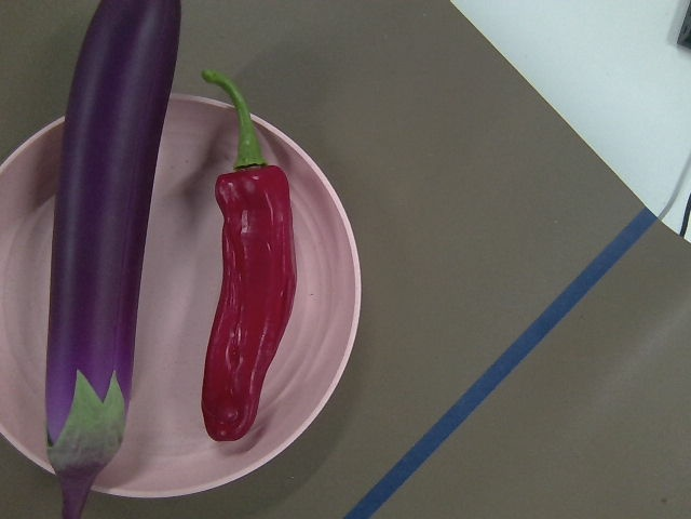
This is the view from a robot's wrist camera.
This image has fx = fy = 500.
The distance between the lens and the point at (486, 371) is 11.1 in.
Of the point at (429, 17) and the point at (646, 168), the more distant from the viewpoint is the point at (646, 168).
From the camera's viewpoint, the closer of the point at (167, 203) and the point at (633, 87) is the point at (167, 203).
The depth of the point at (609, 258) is 11.5 in.
